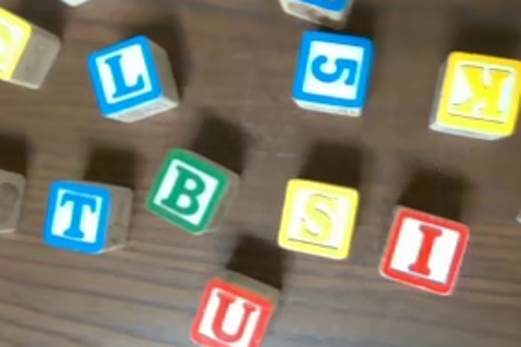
Q1. After a quarter turn clockwise of the image, which of the red-framed cube seen at column 427, row 237 or the yellow-edged block seen at column 481, row 95 lies closer to the right edge?
A1. the yellow-edged block

Q2. In a horizontally flipped copy of this photo, which side would the red-framed cube seen at column 427, row 237 be on compared with the yellow block seen at column 320, row 205, left or right?
A2. left

Q3. Which way should the camera pan to bring the red-framed cube seen at column 427, row 237 to the middle of the frame: right or left?
A3. right

Q4. Excluding the object nearer the right edge of the view, which one remains, the yellow block seen at column 320, row 205 or the yellow-edged block seen at column 481, row 95?
A4. the yellow block

Q5. Taking the top-left corner as the origin, which would have the maximum y pixel coordinate, the yellow block seen at column 320, row 205 or the yellow-edged block seen at column 481, row 95?
A5. the yellow block

